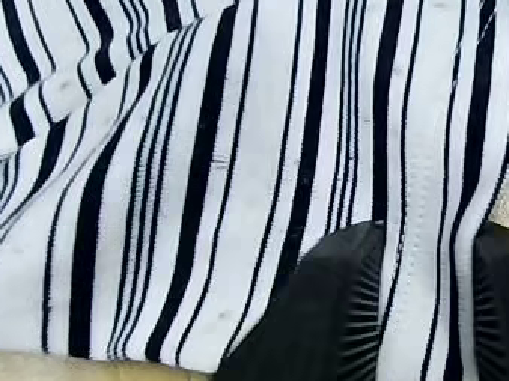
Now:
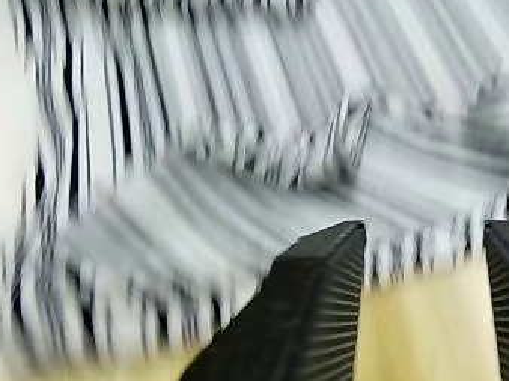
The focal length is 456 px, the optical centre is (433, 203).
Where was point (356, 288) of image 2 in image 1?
on the gripper
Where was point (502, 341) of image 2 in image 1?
on the gripper
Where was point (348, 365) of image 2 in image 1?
on the gripper
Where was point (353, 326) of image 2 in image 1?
on the gripper
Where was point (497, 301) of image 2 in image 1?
on the gripper
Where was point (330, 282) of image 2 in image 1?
on the gripper
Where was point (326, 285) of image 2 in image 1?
on the gripper
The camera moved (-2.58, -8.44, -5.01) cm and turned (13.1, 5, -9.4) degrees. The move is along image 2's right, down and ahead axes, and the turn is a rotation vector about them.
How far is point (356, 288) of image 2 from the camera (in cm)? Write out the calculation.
Match in image 1: it moves with the camera, so can't triangulate
Depth by eye ≈ 9.1 cm
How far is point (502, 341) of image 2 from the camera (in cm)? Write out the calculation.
Match in image 1: it moves with the camera, so can't triangulate
Depth by eye ≈ 8.0 cm
